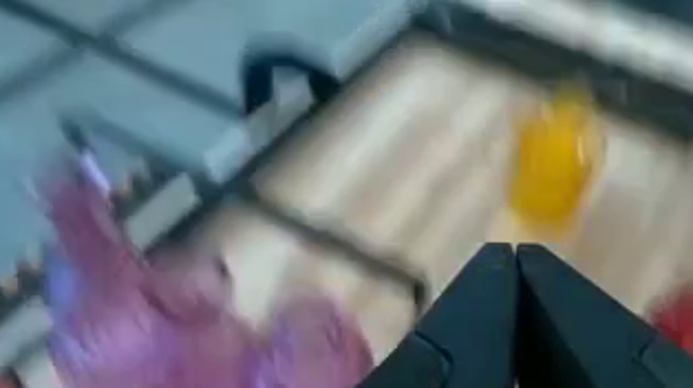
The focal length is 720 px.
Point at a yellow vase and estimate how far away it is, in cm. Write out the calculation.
Position in the image: (561, 135)
Edge pixels: (517, 149), (599, 165)
Span in the image = sqrt((599 - 517)**2 + (165 - 149)**2) = 84 px
Actual span ~ 6.3 cm
Depth = focal length * actual span / span in the image = 720 * 6.3 / 84 = 54.0 cm
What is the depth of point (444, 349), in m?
0.07
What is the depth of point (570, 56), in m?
0.74
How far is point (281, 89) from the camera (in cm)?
65.6
